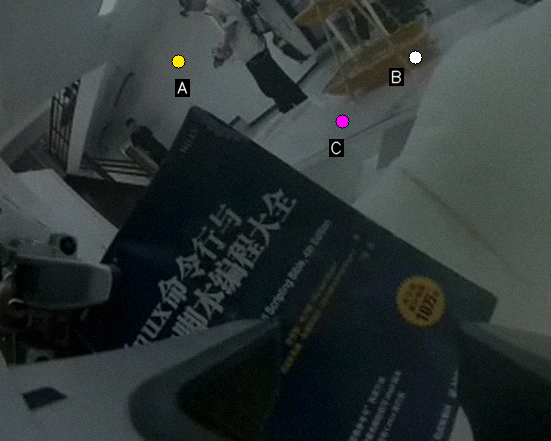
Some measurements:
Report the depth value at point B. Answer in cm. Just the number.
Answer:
41
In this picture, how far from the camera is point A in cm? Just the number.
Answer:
475
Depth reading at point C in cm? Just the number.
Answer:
53
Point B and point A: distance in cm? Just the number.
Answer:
552
